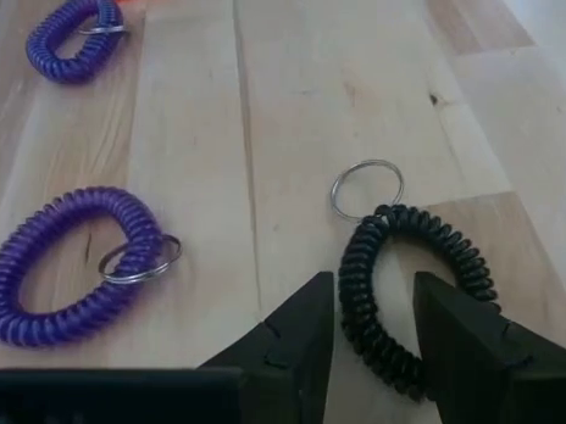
**Tell me how the hand must move, in its own frame, to be at the purple keychain @ (18, 328).**
10.2 cm to the left / 1.1 cm down / 0.3 cm back

**Tell me how the hand must move, in its own frame, to be at the black spring keychain @ (399, 219).**
0.9 cm to the right / 1.3 cm up / 2.2 cm forward

